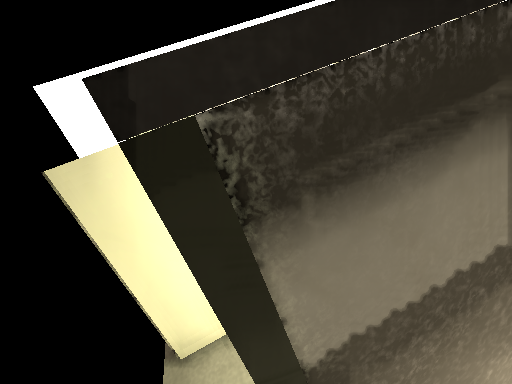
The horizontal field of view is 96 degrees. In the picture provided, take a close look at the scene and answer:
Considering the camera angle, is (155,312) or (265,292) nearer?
(265,292)

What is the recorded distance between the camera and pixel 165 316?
108.64 inches

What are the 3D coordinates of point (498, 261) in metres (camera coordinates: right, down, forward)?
(1.194, 0.342, 1.140)

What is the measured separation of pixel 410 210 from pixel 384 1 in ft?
2.147

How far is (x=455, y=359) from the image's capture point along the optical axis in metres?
1.293

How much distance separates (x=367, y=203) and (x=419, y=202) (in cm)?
24.0

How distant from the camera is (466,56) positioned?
73.1cm

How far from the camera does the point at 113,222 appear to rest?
90.21 inches

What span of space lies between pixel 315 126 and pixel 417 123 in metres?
0.373

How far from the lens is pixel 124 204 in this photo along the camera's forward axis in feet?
7.468

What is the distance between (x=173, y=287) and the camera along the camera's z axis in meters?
2.686

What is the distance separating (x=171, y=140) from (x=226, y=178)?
17.2 cm

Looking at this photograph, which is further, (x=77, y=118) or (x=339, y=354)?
(x=77, y=118)

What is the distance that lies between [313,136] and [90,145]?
17.816ft

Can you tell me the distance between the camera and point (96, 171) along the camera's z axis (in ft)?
6.972

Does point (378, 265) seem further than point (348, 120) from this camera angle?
Yes

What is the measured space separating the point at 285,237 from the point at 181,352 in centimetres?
315.0

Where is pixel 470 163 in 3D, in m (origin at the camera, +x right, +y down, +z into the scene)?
(0.813, -0.108, 0.877)

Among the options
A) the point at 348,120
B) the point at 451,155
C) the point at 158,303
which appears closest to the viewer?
the point at 348,120

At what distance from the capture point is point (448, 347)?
1.229 m

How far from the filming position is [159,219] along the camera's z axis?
242.0 cm

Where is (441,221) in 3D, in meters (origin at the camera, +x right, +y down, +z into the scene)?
(0.737, 0.117, 0.920)

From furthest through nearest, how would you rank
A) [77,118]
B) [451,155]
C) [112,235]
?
[77,118], [112,235], [451,155]
